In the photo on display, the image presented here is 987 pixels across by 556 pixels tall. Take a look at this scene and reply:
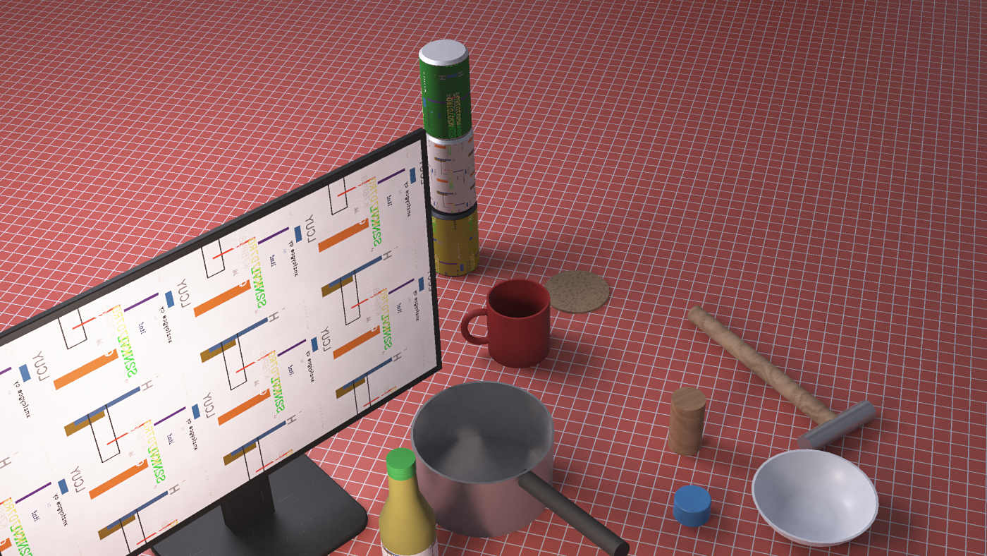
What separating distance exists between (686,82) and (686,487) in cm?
98.7

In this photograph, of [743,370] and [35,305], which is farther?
[35,305]

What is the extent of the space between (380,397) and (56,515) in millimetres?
416

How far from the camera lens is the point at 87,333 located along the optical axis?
4.110ft

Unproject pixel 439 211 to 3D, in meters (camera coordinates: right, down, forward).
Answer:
(-0.077, -0.095, 1.880)

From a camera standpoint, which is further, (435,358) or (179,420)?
(435,358)

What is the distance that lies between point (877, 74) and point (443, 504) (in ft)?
4.158

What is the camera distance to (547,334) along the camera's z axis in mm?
1777

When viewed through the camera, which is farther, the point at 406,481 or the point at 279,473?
the point at 279,473

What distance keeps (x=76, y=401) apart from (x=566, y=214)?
0.952 meters

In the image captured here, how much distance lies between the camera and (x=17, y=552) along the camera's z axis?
1321mm

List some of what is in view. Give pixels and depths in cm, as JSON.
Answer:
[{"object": "pot", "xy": [493, 450], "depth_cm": 166.0}, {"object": "cylinder", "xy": [691, 506], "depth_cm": 155.1}]

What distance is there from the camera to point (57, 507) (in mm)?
1329

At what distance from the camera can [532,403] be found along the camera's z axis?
5.280 feet

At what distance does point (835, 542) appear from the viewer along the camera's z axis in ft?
4.876

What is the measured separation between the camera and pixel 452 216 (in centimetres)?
187.1

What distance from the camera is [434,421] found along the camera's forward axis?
64.09 inches

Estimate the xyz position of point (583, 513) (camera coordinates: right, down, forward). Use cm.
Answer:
(9.7, 25.5, 143.4)
